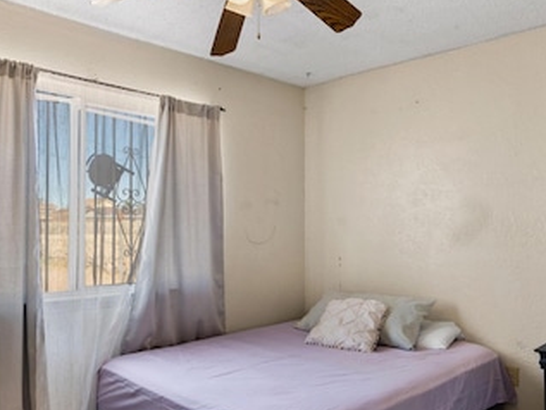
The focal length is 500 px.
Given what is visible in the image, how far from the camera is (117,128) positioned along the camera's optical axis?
2988 mm

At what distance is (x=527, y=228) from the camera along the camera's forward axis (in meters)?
3.25

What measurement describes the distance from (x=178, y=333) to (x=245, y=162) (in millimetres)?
1395

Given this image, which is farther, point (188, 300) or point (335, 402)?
point (188, 300)

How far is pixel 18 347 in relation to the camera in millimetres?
2421

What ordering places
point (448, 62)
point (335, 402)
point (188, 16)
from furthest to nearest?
point (448, 62) → point (188, 16) → point (335, 402)

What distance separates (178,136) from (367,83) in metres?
1.61

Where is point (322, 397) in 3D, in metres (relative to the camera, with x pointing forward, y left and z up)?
(2.22, -0.21, -0.84)

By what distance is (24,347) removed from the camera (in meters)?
2.48

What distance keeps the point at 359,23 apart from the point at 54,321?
2442 mm

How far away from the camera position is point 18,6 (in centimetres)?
259

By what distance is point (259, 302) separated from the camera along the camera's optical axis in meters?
3.92

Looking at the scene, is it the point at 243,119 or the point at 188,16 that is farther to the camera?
the point at 243,119

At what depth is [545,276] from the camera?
3.19 metres

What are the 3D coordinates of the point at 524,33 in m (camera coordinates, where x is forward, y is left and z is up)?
(3.29, -1.53, 1.06)

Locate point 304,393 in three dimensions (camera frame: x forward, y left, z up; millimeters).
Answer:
(2272, -127, -847)

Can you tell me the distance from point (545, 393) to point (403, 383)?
91 cm

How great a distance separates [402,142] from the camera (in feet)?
12.5

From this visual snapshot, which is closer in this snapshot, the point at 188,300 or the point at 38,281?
the point at 38,281

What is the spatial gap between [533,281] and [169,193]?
90.4 inches

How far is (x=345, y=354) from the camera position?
9.98ft

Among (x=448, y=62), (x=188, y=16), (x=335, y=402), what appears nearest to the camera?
(x=335, y=402)

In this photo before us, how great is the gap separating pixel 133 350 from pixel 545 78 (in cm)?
297
